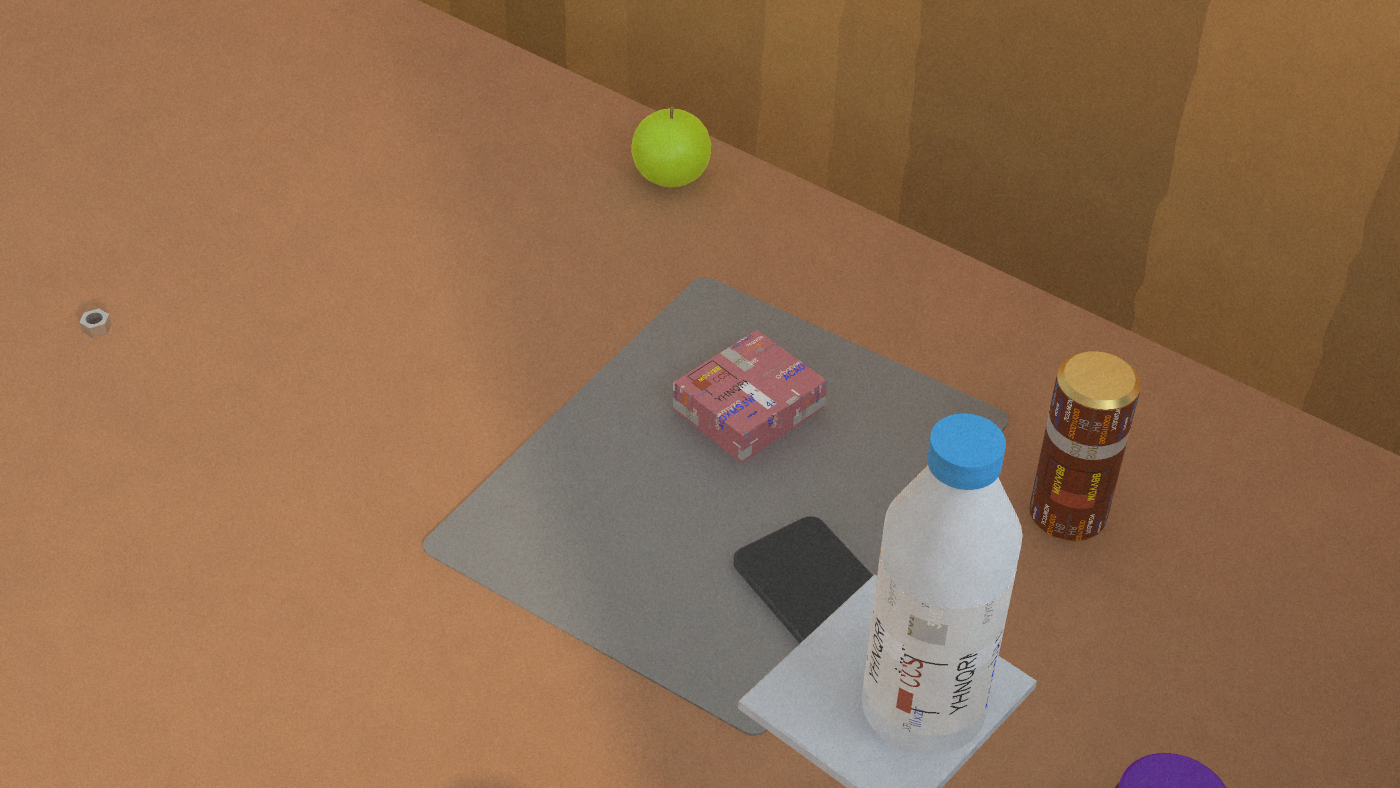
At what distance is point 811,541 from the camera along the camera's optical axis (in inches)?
49.08

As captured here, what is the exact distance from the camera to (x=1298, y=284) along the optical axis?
150.5cm

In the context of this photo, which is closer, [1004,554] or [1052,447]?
[1004,554]

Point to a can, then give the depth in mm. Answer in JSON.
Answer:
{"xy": [1084, 445], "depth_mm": 1195}

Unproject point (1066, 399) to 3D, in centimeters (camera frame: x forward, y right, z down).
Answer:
(118.1, 23.2, 0.3)

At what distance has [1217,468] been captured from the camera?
4.314 ft

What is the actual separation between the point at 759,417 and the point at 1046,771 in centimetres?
32.0

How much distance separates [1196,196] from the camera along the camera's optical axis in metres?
1.518

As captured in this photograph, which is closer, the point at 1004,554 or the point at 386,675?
the point at 1004,554

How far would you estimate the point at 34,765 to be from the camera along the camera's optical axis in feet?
3.683

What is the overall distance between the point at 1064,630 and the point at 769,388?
10.58 inches

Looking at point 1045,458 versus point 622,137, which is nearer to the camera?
point 1045,458

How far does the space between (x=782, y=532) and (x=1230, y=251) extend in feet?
1.688

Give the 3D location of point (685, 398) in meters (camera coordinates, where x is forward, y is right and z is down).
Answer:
(1.323, -0.010, 0.003)

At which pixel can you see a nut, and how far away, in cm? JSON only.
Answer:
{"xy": [98, 319], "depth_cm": 140.2}

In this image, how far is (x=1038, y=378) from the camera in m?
1.377

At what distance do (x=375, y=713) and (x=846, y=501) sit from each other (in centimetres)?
35.1

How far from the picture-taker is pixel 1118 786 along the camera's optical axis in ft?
3.318

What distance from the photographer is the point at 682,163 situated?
1.494 meters
